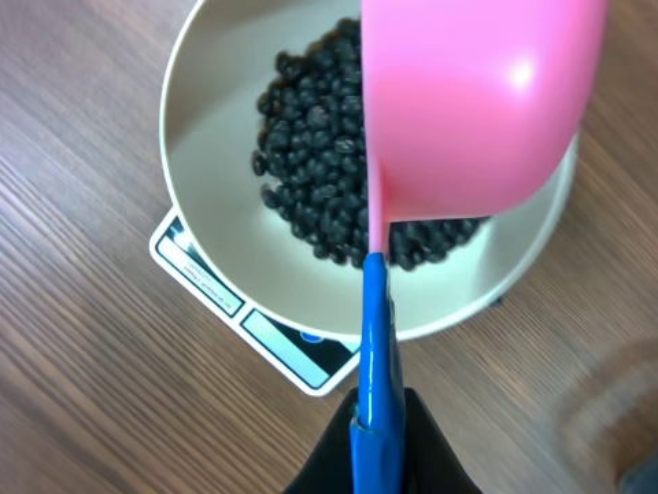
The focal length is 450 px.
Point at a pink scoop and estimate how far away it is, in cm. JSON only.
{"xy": [491, 52], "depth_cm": 8.1}
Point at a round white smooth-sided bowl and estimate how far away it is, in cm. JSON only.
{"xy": [305, 290], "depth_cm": 22.6}
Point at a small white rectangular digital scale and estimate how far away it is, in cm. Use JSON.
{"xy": [314, 361], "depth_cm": 28.8}
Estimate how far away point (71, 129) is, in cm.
29.2
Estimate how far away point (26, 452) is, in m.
0.339
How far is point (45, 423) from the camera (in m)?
0.333
